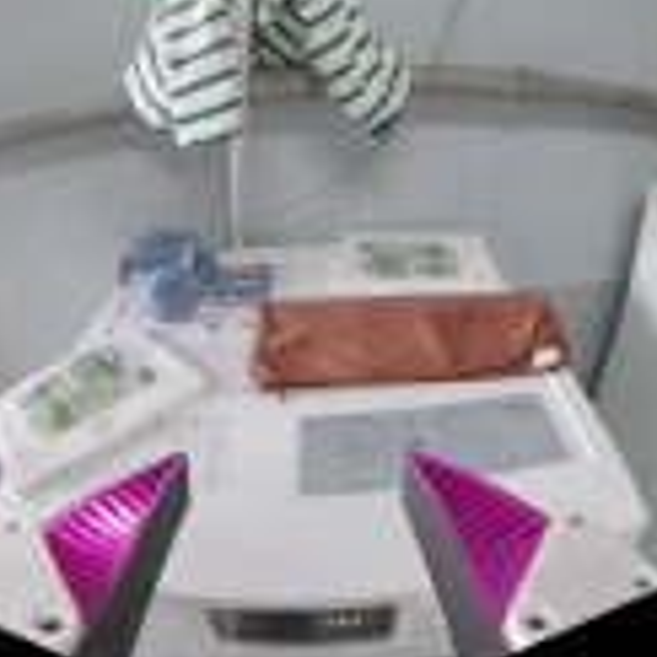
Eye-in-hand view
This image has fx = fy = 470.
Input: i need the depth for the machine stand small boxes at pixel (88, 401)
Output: From the lens, the machine stand small boxes at pixel (88, 401) is about 0.456 metres away.
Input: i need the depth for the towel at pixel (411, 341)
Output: From the lens, the towel at pixel (411, 341) is about 0.526 metres away.
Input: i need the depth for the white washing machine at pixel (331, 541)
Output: From the lens, the white washing machine at pixel (331, 541) is about 0.332 metres away.
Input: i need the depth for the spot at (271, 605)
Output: From the lens, the spot at (271, 605) is about 0.291 metres away.
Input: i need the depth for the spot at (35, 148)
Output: From the lens, the spot at (35, 148) is about 0.690 metres away.
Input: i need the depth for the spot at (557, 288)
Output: From the lens, the spot at (557, 288) is about 0.879 metres away.
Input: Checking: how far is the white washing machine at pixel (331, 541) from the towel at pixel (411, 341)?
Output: The Euclidean distance from the white washing machine at pixel (331, 541) to the towel at pixel (411, 341) measures 0.259 metres.
